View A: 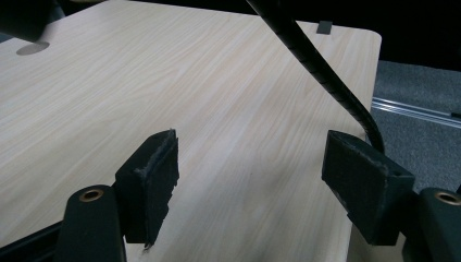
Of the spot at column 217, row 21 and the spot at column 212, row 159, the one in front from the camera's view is the spot at column 212, row 159.
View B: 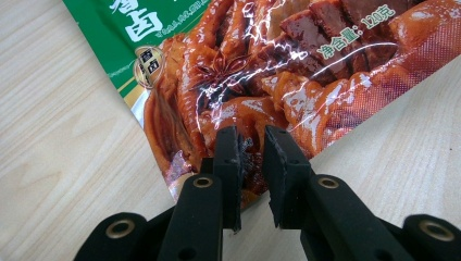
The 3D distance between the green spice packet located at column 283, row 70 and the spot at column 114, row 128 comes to 0.10 m.
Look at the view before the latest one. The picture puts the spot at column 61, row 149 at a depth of 0.23 m.
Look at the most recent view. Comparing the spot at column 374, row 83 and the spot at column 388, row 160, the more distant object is the spot at column 388, row 160.
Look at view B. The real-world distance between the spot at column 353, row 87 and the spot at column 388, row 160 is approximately 0.05 m.
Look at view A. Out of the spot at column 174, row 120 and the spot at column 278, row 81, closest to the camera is the spot at column 174, row 120.
